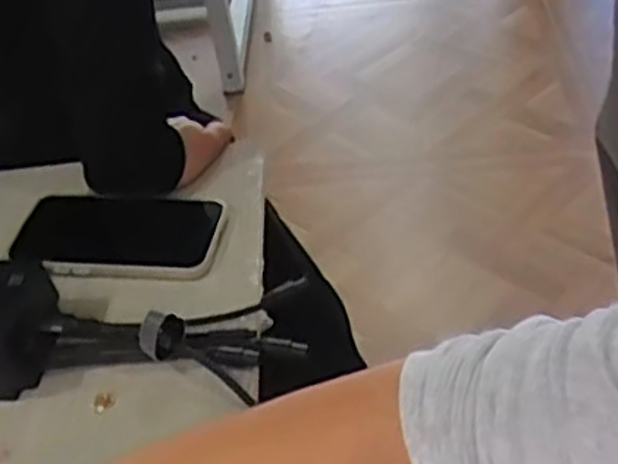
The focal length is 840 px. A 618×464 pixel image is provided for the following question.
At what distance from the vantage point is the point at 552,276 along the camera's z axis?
4.755 feet

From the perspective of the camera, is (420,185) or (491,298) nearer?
(491,298)

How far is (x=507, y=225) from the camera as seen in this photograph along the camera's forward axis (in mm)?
1629

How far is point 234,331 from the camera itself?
506 mm

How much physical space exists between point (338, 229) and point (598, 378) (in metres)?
1.39

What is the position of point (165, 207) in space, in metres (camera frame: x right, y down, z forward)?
(-0.102, -0.017, 0.594)

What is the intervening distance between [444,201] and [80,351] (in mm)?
1280

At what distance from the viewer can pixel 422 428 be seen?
331 mm

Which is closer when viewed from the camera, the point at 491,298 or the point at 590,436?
the point at 590,436

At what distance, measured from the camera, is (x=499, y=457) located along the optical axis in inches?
11.80

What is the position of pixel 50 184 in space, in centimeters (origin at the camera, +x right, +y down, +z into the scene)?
(-19.3, -3.6, 62.3)

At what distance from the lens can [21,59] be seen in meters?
0.60

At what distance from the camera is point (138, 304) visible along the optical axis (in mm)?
546

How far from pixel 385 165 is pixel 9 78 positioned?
4.156 feet

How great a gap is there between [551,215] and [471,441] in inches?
55.07

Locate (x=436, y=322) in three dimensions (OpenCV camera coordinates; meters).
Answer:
(0.230, 0.163, 1.506)

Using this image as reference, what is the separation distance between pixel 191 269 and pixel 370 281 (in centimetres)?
104.6

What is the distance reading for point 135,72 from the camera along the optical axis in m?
0.60

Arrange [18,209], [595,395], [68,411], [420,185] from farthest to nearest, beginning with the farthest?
[420,185]
[18,209]
[68,411]
[595,395]

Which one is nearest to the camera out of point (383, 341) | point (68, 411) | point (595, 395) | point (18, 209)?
point (595, 395)

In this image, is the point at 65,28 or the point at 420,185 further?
the point at 420,185

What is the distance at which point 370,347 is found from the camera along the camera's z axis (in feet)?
4.82

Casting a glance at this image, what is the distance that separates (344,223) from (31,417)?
1214 mm
